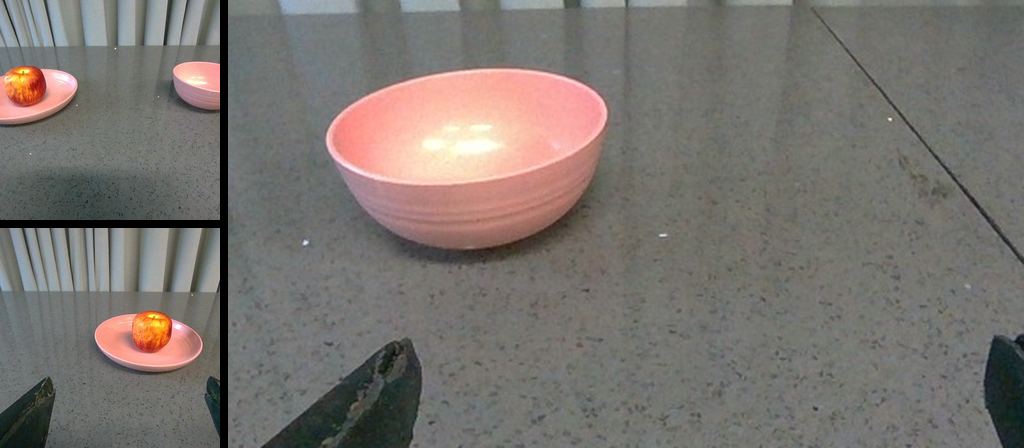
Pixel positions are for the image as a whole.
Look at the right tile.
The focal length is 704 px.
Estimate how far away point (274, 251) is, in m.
0.345
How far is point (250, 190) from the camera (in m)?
0.397
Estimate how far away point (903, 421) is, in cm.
24.6
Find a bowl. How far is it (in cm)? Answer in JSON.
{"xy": [469, 157], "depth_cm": 40.9}
